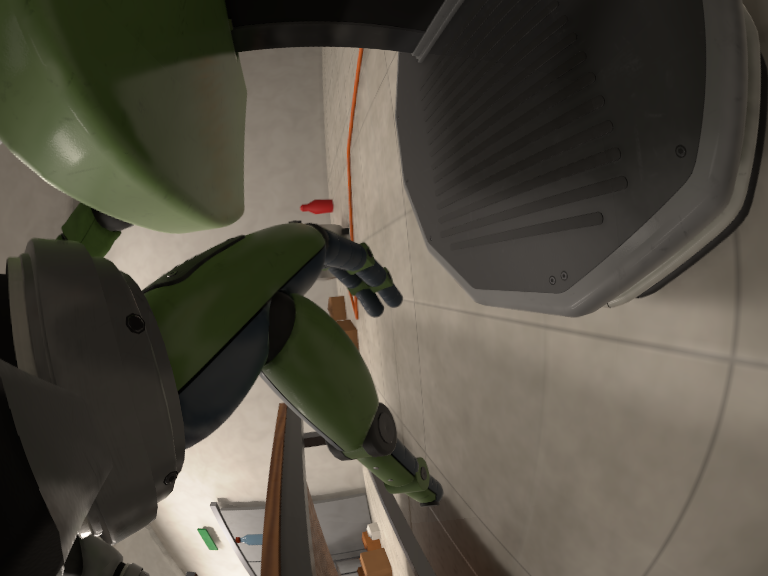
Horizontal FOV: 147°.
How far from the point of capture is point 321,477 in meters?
4.411

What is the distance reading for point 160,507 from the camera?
3.549m

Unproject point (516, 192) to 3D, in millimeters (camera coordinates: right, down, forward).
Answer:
(133, -96, 271)

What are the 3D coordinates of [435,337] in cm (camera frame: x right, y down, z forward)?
(20.2, 19.4, 115.5)

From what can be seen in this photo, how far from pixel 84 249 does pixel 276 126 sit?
508.0 centimetres

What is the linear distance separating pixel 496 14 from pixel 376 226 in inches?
64.20

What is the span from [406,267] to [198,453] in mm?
4982

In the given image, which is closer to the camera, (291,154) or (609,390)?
(609,390)

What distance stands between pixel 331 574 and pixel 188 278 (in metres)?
2.838

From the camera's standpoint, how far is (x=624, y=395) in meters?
0.373

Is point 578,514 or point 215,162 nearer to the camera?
point 215,162

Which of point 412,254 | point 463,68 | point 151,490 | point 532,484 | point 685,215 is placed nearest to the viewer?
point 151,490

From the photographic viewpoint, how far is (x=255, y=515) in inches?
152.06

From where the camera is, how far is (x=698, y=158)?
0.307 ft

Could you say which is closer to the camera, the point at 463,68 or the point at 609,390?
the point at 463,68

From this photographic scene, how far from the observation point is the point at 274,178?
4131 millimetres

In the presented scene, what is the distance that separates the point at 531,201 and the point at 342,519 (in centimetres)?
594.1

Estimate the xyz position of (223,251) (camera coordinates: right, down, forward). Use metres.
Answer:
(-0.047, -0.011, 0.078)

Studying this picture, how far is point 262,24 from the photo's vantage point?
0.274 meters

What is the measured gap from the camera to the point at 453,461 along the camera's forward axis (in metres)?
1.066

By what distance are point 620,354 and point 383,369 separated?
71.27 inches

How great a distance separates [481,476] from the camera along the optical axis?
2.796ft

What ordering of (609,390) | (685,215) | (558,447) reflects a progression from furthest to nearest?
1. (558,447)
2. (609,390)
3. (685,215)
